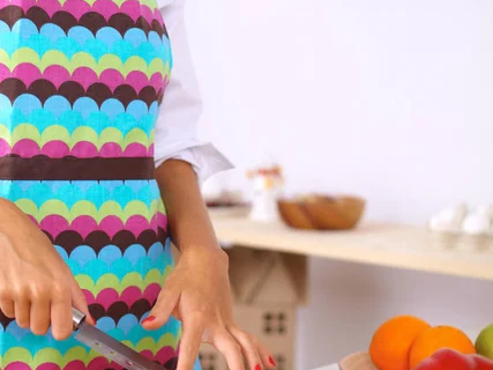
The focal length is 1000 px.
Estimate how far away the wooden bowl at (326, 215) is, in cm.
281.8
